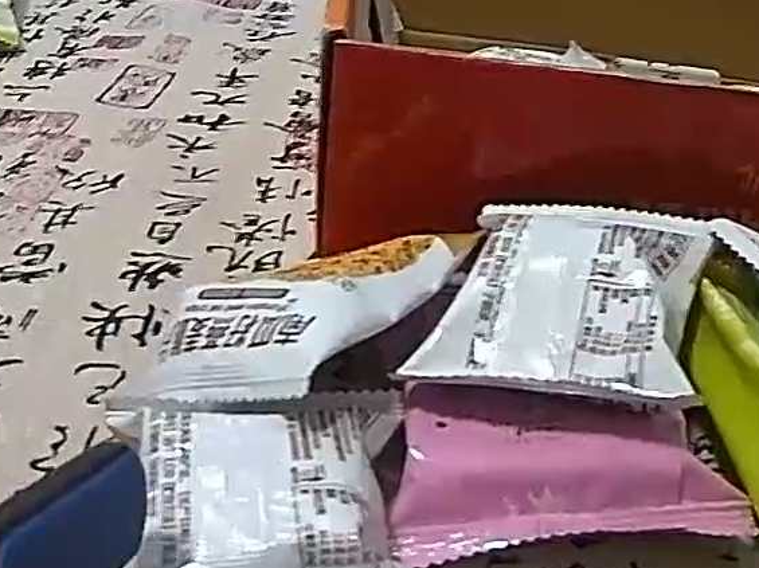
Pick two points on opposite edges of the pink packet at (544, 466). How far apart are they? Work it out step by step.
Real size ≈ 6.0 cm
Edges: (398, 480), (692, 452)
Apparent size = √((692 − 398)² + (480 − 452)²) = 295 px
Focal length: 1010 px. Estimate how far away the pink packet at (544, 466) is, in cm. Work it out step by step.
Distance = focal length × real size / apparent size = 1010 × 6.0 / 295 = 20.5 cm
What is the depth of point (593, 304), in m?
0.214
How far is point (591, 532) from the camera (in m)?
0.185
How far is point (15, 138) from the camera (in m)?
0.334
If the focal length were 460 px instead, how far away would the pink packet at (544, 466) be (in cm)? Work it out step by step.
Distance = focal length × real size / apparent size = 460 × 6.0 / 295 = 9.4 cm
